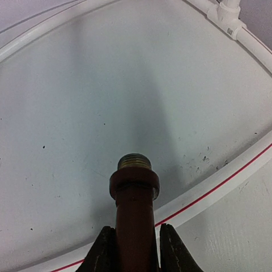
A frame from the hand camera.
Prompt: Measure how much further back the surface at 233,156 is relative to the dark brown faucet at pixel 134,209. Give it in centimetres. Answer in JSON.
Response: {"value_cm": 11.5}

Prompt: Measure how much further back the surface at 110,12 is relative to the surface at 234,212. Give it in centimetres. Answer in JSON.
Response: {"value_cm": 14.6}

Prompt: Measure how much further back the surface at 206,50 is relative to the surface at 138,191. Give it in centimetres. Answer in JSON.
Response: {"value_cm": 16.7}

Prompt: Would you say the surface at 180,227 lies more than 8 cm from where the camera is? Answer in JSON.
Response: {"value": true}

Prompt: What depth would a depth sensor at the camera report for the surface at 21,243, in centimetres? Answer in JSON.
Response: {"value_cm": 18.9}

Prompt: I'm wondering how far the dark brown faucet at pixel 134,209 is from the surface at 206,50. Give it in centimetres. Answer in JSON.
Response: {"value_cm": 26.5}

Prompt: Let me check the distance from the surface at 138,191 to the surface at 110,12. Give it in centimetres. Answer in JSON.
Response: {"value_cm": 35.7}

